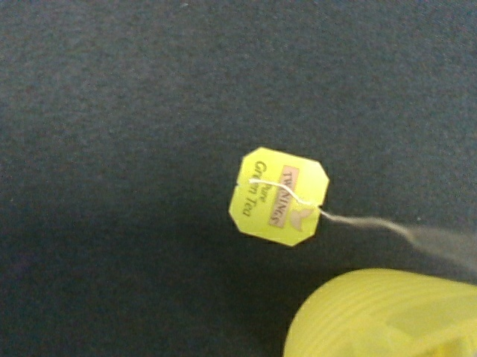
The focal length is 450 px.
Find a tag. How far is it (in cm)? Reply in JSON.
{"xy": [264, 211], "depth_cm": 14.7}
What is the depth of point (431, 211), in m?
0.146
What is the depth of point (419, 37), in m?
0.146
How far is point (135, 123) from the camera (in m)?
0.148
